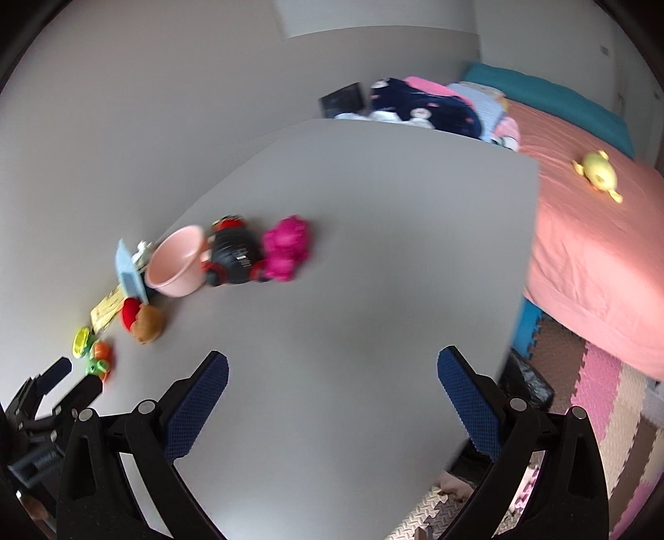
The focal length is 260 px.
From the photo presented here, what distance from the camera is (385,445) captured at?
0.14 meters

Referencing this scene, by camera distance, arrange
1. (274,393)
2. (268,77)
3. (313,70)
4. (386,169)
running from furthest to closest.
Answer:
(313,70), (268,77), (386,169), (274,393)

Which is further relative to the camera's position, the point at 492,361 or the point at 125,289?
the point at 125,289

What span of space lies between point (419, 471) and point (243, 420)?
5.45 inches

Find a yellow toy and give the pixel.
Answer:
(598, 170)

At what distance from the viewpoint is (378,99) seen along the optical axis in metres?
0.55

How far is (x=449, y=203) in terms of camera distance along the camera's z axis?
0.842 ft

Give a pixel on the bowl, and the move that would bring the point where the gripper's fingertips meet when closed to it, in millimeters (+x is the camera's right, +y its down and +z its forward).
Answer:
(178,261), offset (-195, -60, 153)

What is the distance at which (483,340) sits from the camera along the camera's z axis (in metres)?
0.17

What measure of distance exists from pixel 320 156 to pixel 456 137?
231 mm

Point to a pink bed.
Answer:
(594,249)

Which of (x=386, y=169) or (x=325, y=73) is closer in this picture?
(x=386, y=169)

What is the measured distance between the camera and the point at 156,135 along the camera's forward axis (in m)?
0.29

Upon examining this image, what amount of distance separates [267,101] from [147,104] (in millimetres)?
247

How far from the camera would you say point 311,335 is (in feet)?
0.68

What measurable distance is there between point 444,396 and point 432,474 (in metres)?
0.06

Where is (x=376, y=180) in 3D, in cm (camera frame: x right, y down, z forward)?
(5.7, -12.8, 30.7)

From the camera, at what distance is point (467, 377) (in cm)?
7.8

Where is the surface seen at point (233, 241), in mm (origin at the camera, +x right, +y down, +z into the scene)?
(-93, -36, 226)

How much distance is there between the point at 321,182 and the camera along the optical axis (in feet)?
1.09

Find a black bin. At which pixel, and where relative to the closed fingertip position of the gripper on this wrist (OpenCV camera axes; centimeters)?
(527, 386), offset (56.2, 27.0, 39.6)
